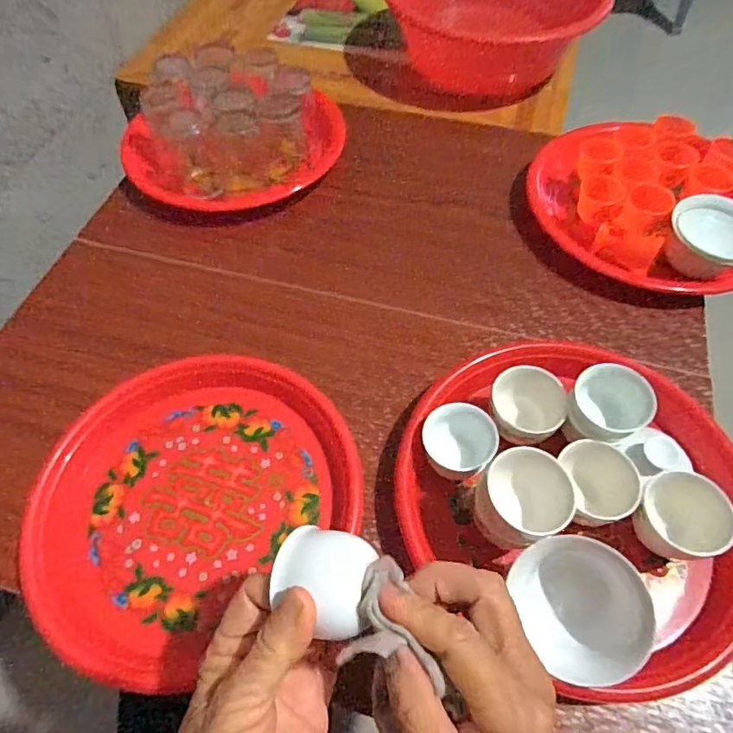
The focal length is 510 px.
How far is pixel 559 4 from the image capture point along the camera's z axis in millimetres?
703

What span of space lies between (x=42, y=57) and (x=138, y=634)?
2.335 feet

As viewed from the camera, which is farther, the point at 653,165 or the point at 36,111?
the point at 36,111

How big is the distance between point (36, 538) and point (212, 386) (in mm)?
164

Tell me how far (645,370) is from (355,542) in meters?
0.304

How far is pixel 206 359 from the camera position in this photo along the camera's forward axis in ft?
1.445

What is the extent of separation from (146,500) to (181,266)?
9.88 inches

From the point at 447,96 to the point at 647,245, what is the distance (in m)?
0.469

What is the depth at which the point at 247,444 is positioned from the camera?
1.377 ft

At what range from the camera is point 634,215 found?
0.488m

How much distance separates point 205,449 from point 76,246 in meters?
0.284

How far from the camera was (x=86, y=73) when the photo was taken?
0.730m

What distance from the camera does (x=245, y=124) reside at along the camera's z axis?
555mm

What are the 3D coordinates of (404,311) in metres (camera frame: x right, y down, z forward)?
(0.036, -0.053, 0.494)

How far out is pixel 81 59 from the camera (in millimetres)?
718

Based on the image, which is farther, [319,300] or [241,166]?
[241,166]

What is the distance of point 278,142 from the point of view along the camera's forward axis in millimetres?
578

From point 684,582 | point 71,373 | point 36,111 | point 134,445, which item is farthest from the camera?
point 36,111

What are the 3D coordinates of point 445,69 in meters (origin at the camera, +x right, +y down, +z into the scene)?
(0.121, -0.455, 0.783)

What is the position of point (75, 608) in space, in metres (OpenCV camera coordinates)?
(-0.196, 0.163, 0.344)

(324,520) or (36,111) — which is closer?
(324,520)

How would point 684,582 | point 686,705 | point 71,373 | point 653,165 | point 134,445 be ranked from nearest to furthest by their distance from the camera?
point 686,705, point 684,582, point 134,445, point 71,373, point 653,165

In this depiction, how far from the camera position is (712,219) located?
47.1 cm
